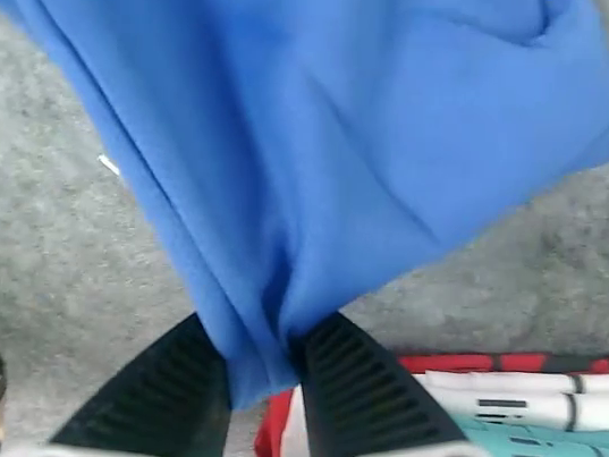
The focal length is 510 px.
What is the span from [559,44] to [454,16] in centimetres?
3.1

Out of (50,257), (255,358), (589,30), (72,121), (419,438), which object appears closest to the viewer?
(419,438)

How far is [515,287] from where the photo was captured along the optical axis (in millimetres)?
205

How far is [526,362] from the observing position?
8.49 inches

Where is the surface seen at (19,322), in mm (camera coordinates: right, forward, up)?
(-129, 235, -42)

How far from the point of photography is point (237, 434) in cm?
26.4

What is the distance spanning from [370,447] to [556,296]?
0.15 metres

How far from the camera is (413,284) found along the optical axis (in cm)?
20.9

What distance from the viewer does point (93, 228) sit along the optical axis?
209 millimetres

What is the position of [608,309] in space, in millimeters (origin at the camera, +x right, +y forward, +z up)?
(122, 206, -32)

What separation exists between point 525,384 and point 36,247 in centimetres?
20.6

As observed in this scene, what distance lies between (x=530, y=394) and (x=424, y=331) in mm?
46

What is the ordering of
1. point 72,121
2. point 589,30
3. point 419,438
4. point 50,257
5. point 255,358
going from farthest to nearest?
point 50,257 → point 72,121 → point 589,30 → point 255,358 → point 419,438

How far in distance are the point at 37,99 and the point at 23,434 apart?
184mm

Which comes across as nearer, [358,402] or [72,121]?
[358,402]

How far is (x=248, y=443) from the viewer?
26.6 cm

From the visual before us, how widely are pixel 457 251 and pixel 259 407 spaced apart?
0.411 feet

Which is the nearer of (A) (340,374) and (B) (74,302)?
(A) (340,374)

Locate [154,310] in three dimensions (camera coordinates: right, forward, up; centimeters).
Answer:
(-6.6, 22.6, -3.6)

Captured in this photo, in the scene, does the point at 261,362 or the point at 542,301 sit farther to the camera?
the point at 542,301

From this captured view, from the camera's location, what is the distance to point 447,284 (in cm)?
20.7

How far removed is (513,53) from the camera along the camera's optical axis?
146mm

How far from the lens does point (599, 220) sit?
0.620 ft
